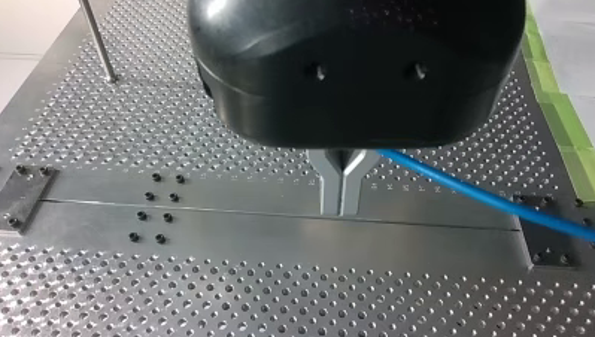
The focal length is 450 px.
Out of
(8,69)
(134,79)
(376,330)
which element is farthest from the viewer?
(8,69)

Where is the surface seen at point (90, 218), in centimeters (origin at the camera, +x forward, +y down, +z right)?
(53.8, 5.9, -24.3)

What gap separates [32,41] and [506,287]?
194.0cm

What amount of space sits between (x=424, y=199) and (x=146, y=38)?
544mm

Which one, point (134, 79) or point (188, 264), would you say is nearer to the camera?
point (188, 264)

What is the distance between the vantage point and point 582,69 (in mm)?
751

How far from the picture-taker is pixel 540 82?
72.0 centimetres

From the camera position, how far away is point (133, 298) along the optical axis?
47.0 centimetres

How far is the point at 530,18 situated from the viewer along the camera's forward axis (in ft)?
2.787

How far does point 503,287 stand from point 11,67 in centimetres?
199.3

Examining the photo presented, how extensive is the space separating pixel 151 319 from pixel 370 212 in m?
0.271

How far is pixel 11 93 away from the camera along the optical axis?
1733 millimetres

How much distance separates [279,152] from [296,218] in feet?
0.366

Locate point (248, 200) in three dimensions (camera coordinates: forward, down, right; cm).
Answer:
(55.8, 4.0, -6.1)

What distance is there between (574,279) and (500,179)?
0.149 m

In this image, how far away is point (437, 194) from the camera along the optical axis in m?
0.567

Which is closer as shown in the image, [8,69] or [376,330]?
[376,330]

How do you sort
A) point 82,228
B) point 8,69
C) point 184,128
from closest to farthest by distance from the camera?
point 82,228 < point 184,128 < point 8,69

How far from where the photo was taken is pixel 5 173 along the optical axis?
0.583 metres

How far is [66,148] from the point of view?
61.5 cm

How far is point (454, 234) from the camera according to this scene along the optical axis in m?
0.526

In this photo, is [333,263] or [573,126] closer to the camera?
[333,263]

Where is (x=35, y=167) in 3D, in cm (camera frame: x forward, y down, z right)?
(58.6, -0.1, -33.4)
